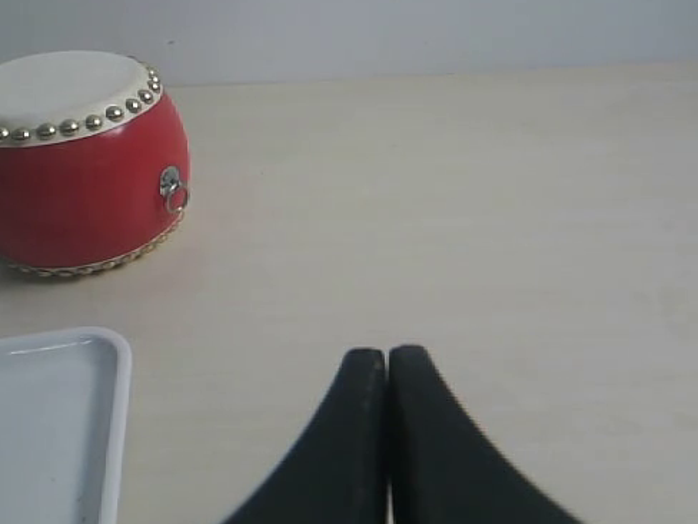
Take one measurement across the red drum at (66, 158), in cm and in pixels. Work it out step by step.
True size: about 14.3 cm
Edges: (49, 53), (86, 273)
Size in pixels = sqrt((86 - 49)^2 + (273 - 53)^2) = 223 px
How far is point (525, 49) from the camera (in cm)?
69.2
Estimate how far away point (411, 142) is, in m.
0.576
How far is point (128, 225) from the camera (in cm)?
42.2
